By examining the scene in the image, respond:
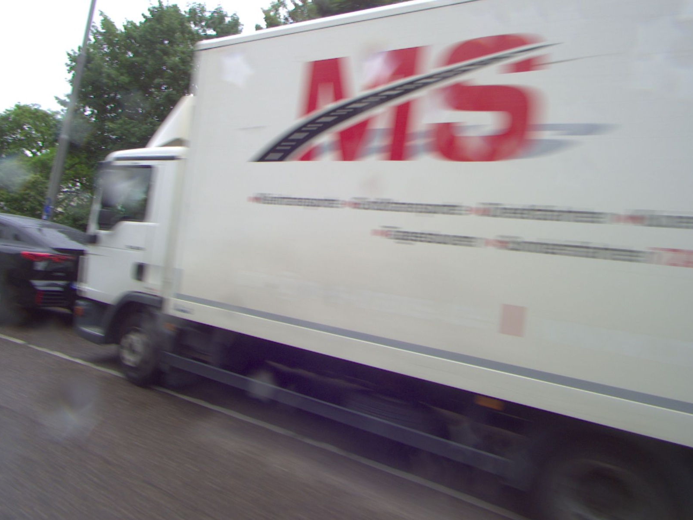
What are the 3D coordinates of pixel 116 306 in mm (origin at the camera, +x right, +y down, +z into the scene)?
(-2494, 483, 4492)

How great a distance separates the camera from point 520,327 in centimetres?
262

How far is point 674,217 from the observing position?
234cm

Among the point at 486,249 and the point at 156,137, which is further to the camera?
the point at 156,137

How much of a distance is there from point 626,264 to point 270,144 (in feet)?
8.60

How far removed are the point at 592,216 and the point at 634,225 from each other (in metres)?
0.22

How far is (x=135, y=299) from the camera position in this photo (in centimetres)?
431

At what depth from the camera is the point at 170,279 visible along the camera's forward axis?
4289 mm

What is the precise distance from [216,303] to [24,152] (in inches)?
1348

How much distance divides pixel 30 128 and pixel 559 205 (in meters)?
40.2

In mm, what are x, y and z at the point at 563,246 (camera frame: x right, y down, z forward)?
(1247, -71, 2529)

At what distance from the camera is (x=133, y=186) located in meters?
4.33

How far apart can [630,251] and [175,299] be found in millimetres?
3450

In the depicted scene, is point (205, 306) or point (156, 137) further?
point (156, 137)

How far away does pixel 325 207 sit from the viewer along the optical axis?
3.24m

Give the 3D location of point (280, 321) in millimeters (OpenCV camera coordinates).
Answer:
(-522, 468, 3325)

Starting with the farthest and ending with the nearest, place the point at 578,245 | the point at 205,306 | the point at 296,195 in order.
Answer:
the point at 205,306 > the point at 296,195 > the point at 578,245

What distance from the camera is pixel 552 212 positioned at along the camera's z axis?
2601 mm

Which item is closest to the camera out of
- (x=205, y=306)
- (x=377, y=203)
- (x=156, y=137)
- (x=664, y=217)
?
(x=664, y=217)

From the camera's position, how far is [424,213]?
2863 mm

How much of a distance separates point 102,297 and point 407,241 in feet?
12.0

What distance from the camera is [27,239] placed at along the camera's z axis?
240 inches

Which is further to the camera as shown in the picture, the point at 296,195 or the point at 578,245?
the point at 296,195
